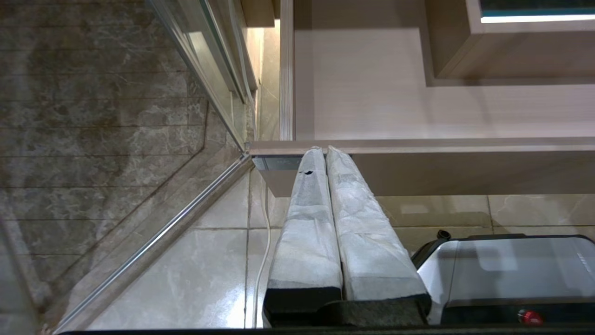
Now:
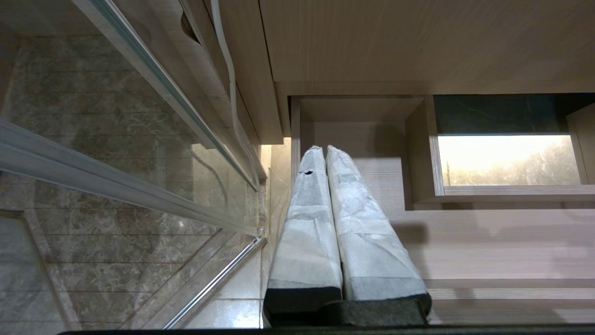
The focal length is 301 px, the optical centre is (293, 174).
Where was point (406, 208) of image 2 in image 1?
[427, 85]
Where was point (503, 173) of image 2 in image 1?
hidden
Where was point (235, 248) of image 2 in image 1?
[218, 167]
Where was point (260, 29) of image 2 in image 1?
out of view
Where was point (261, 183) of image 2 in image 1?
[251, 94]
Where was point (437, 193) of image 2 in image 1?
[473, 31]
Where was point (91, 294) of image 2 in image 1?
[45, 223]
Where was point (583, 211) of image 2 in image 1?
out of view
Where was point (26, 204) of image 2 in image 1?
out of view
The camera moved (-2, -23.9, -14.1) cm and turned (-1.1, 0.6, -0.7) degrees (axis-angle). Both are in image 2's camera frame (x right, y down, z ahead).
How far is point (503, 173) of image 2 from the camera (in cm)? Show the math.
In image 1: hidden, so can't triangulate
Estimated depth ~ 68.4 cm
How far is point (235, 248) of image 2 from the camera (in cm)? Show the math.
In image 1: (218, 167)
Lens distortion: small
Without the rotation = (218, 167) rotated by (1.1, -0.6, 0.7) degrees = (215, 160)
Shift in y = 160 - 248 = -88 px
Pixels from centre = 160 - 174 = -14 px
Depth = (focal length * move down - pixels from centre * move ahead) / shift = (301 * (-23.9) - (-14) * (-14.1)) / (-88) = (-7193.9 - 197.4) / (-88) = -7391.3 / (-88) = 84.0 cm
